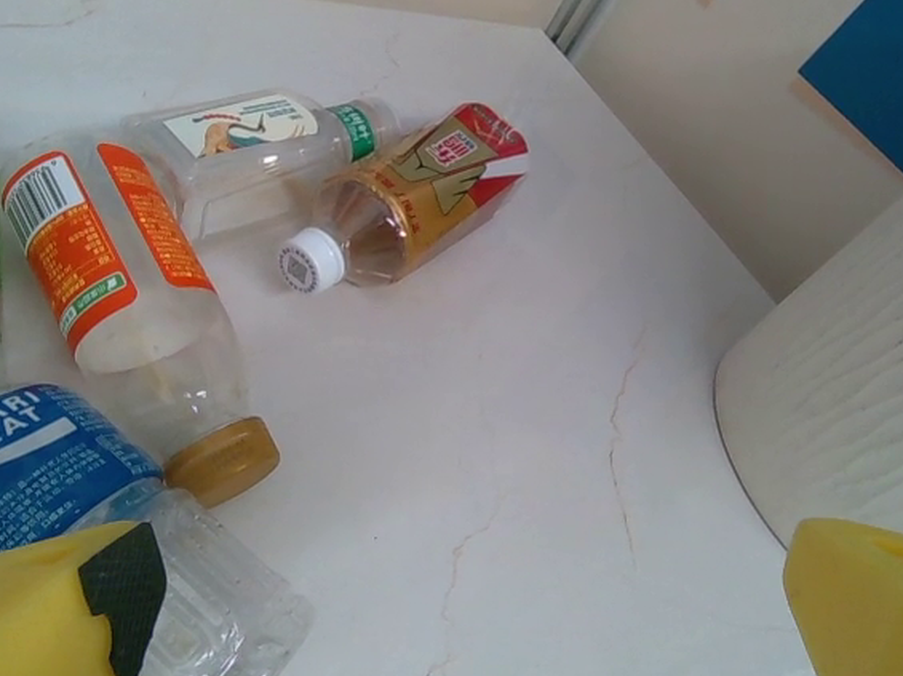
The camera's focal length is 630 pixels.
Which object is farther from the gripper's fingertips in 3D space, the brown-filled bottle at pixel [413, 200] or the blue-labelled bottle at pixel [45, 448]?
The brown-filled bottle.

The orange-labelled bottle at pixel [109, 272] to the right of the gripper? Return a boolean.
False

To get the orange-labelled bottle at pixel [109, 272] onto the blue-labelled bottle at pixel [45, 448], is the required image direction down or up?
Down.

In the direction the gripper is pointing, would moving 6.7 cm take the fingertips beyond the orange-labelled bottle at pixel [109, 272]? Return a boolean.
False

